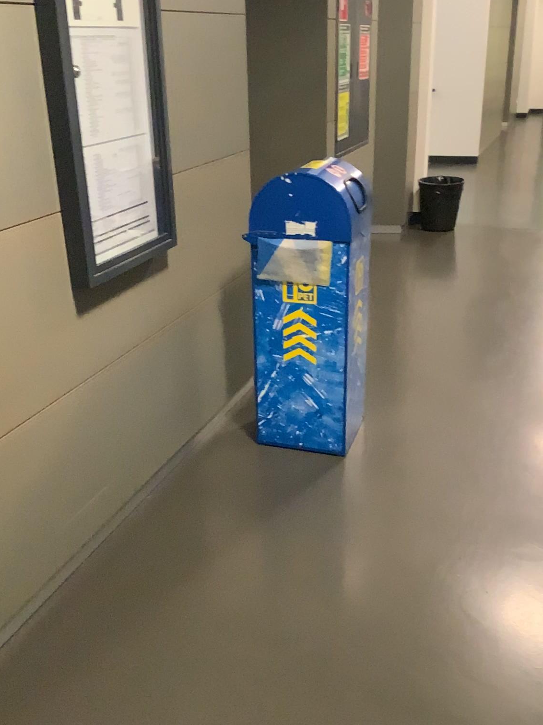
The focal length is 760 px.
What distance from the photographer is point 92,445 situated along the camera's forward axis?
7.77 feet

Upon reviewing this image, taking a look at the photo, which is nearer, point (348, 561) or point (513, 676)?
point (513, 676)

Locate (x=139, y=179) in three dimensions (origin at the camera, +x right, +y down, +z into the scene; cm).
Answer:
(-42, -59, 243)

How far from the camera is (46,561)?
2.19 meters

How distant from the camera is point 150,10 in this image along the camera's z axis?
235 cm

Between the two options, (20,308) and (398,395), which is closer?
(20,308)

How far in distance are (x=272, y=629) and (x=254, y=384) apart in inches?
46.6

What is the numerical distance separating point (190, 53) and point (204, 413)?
4.56 feet

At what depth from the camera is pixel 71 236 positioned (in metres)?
2.09

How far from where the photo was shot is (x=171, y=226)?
2.64 meters

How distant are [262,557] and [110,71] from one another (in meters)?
1.53

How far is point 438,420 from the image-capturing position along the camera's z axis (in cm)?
324

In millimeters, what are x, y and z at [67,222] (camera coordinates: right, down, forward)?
(-559, -383, 2073)

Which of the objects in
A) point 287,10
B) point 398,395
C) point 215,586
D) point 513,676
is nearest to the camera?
point 513,676

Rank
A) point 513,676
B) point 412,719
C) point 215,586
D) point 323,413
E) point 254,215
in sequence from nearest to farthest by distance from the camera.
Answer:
point 412,719 → point 513,676 → point 215,586 → point 254,215 → point 323,413

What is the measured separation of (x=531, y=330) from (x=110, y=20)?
2856mm

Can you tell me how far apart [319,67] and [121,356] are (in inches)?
92.3

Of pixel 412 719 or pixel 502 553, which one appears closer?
pixel 412 719

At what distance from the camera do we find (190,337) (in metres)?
2.96

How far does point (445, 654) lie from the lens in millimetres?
2000

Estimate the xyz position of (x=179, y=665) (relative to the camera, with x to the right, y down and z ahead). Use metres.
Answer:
(-0.24, 0.78, 1.97)

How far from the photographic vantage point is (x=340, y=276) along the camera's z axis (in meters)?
2.82

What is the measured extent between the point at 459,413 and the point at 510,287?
1.86 meters
